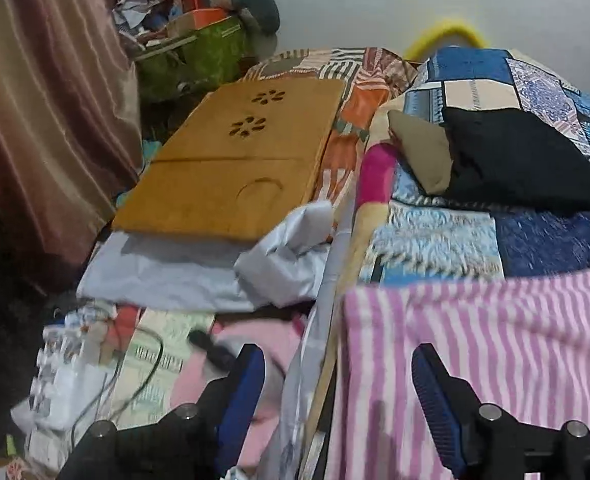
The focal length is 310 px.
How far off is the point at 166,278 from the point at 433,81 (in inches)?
26.34

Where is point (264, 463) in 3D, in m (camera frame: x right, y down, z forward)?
(-0.037, 0.213, 0.246)

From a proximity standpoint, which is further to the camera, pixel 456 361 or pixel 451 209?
pixel 451 209

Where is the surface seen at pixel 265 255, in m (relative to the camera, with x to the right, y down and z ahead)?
(-0.032, 0.016, 0.336)

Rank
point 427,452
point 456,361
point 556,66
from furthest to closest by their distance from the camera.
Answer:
point 556,66
point 456,361
point 427,452

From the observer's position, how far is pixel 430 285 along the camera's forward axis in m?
0.188

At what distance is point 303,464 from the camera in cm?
15.7

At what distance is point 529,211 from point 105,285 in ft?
2.175

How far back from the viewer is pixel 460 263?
0.235 metres

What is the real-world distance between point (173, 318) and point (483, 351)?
16.12 inches

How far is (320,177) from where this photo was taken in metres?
0.485

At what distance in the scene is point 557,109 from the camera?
1.492 ft

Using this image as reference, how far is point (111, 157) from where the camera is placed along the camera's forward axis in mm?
1193

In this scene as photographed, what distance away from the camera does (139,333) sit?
42.4 centimetres

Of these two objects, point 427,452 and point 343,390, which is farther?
point 343,390

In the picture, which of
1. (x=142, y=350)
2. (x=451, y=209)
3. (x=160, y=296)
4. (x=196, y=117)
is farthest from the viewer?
(x=196, y=117)

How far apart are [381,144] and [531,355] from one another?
0.380 metres

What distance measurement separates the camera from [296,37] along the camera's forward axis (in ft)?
4.468

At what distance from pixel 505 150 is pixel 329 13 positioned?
4.387 feet

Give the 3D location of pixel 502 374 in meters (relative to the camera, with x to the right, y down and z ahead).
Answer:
(0.126, 0.081, 0.148)

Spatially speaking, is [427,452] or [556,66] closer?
[427,452]

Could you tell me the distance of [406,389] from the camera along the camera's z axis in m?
0.152

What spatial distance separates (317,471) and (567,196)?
15.45 inches
